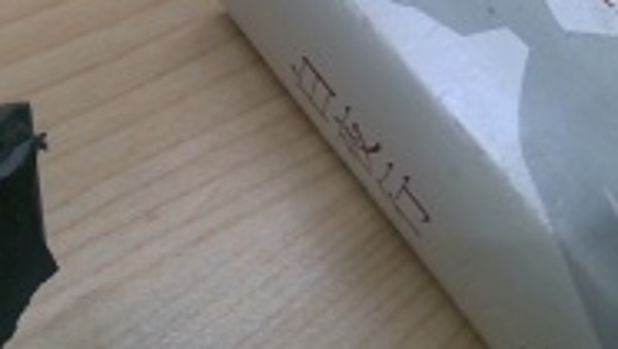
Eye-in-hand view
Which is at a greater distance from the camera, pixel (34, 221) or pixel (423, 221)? Pixel (423, 221).
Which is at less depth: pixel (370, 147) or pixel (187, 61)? Pixel (370, 147) is closer to the camera.
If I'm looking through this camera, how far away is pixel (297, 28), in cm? The camera is 13.5 centimeters from pixel (297, 28).
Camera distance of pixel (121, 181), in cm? Estimated at 14.2 centimeters.
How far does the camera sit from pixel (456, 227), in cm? Approximately 12.2 centimeters.
